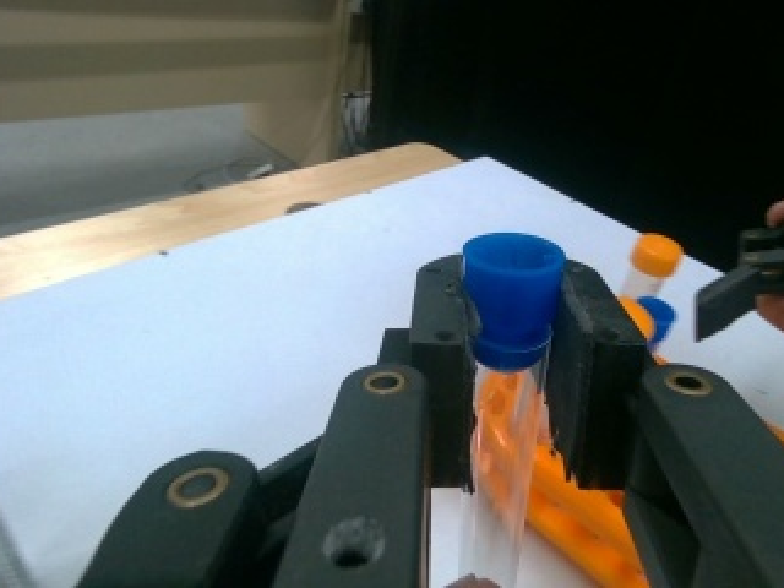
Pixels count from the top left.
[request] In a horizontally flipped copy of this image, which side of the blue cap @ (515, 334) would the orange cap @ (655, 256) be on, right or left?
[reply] Left
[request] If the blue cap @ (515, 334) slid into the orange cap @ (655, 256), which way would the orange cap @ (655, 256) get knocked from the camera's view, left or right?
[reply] Right
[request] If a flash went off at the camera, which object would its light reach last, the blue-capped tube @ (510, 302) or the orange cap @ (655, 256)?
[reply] The orange cap
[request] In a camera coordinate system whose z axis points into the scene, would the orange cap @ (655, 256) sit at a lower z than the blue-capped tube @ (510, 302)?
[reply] No
